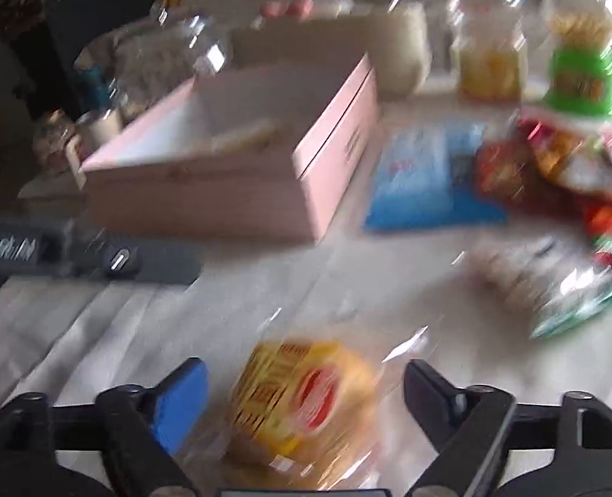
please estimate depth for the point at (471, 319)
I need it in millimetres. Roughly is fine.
The point at (471, 319) lies at roughly 210 mm from the camera.
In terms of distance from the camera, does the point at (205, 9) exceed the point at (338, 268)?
yes
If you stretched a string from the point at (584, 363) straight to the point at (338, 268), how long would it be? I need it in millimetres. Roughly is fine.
The segment joining the point at (584, 363) and the point at (338, 268) has a length of 150 mm.
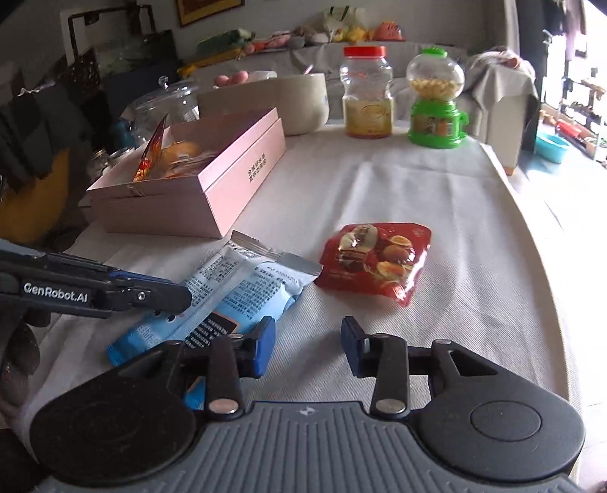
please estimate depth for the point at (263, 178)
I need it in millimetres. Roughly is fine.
The point at (263, 178) lies at roughly 327 mm from the camera.
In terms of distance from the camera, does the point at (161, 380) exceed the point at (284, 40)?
no
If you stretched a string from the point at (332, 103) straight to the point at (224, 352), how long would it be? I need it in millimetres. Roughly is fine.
The segment joining the point at (332, 103) and the point at (224, 352) has a length of 1526 mm.
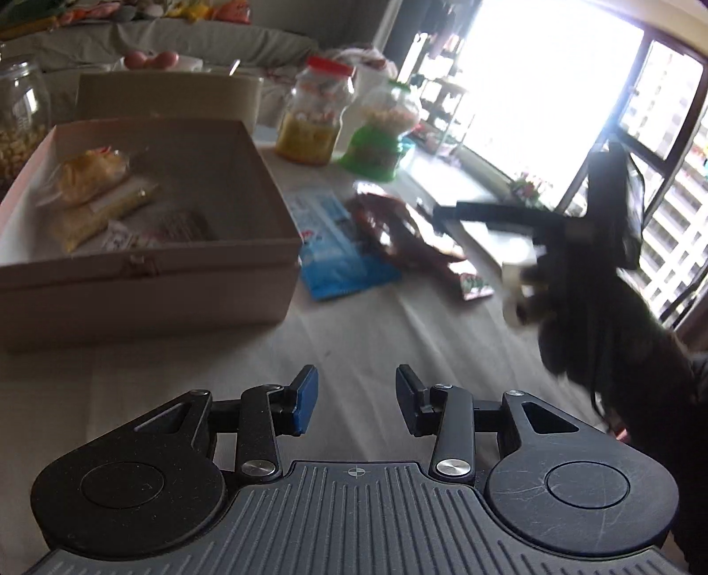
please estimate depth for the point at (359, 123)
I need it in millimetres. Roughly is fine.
The point at (359, 123) lies at roughly 453 mm from the camera.
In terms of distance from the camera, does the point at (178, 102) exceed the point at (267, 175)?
yes
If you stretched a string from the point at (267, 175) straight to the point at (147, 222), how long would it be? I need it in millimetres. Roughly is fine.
The segment joining the point at (267, 175) and the point at (147, 222) has a length of 111 mm.
